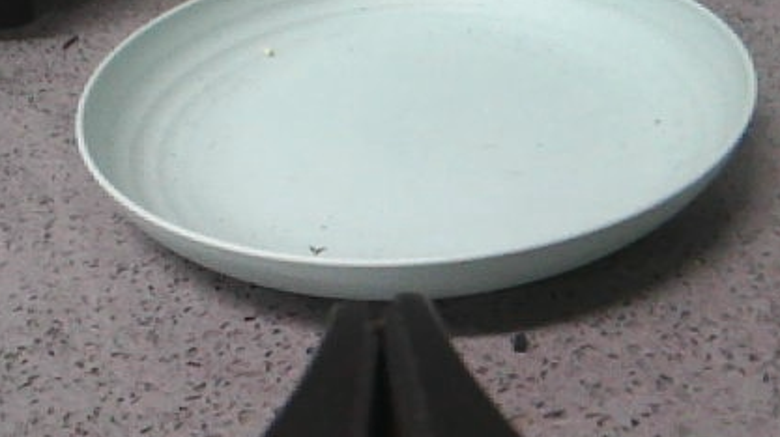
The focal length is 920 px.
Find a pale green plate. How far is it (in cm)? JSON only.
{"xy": [440, 120], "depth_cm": 29.9}
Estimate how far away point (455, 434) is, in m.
0.08
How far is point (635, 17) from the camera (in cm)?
32.5
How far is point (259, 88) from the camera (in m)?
0.33
